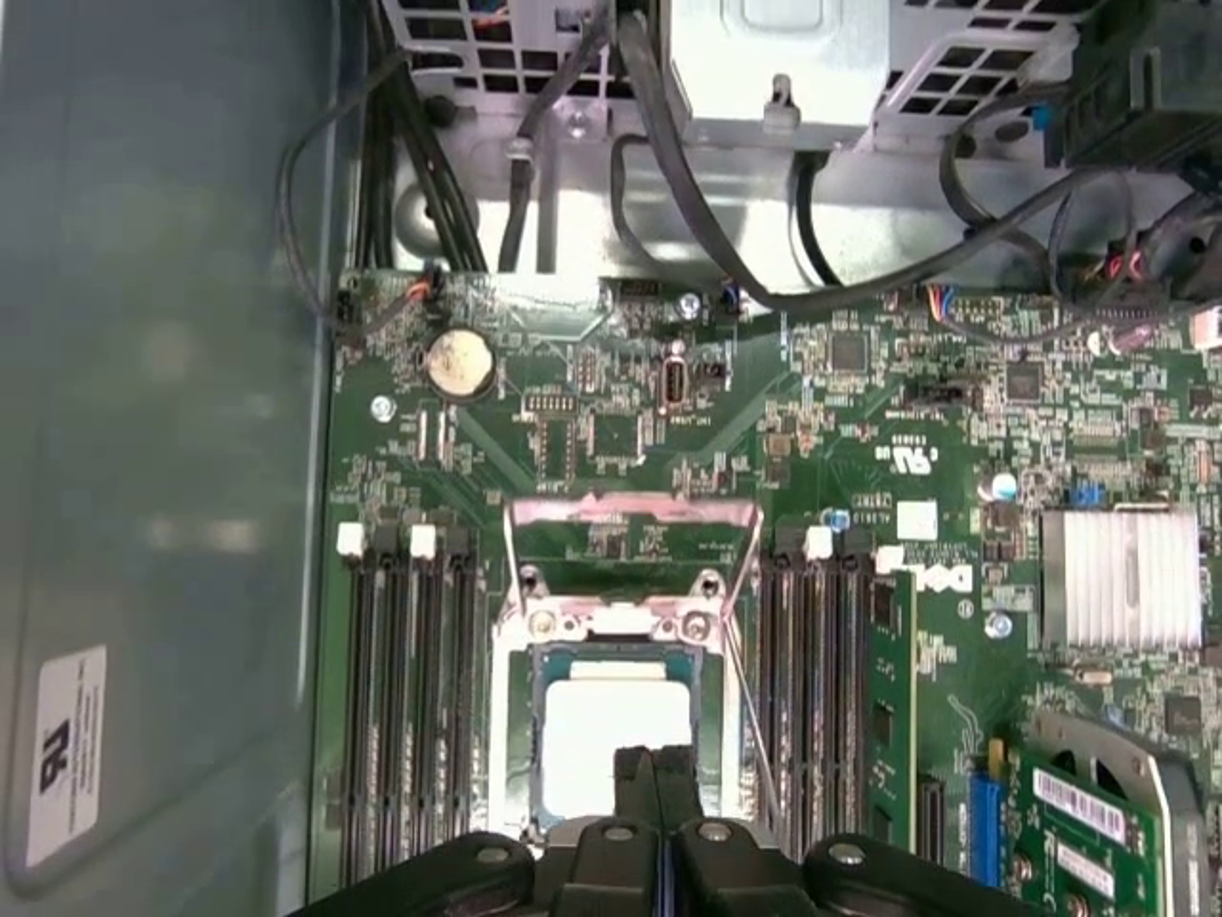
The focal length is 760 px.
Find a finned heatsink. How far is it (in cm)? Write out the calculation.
Location: (1123, 574)
Edges: (1047, 579), (1200, 579)
Apparent span = 1200 - 1047 = 153 px
True span ≈ 5.0 cm
Distance from the camera = focal length × true span / apparent span = 760 × 5.0 / 153 = 24.8 cm
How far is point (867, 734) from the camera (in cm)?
22.8
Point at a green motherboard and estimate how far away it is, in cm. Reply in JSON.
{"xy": [631, 440], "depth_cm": 23.9}
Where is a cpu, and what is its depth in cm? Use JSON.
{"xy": [615, 725], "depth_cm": 22.4}
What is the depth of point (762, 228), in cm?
25.9
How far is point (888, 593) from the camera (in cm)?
22.0
